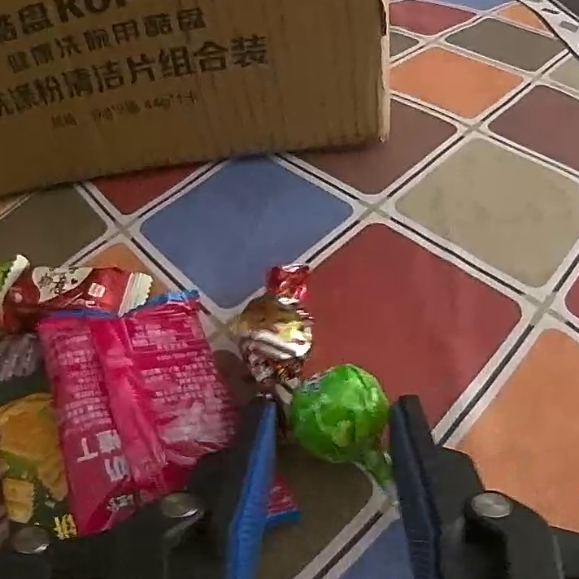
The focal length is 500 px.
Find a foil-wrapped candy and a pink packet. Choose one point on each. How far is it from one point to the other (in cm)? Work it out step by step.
Foil-wrapped candy: pixel (273, 330), depth ≈ 13.8 cm
Pink packet: pixel (115, 462), depth ≈ 10.6 cm
Gap in the image plane ≈ 4.6 cm
Depth gap = 13.8 − 10.6 = 3.2 cm
Total distance = √(gap in the image plane² + depth gap²) = √(4.6² + 3.2²) = 5.6 cm
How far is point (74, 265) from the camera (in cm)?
18.9
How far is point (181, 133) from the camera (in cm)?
20.6
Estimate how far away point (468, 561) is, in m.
0.066
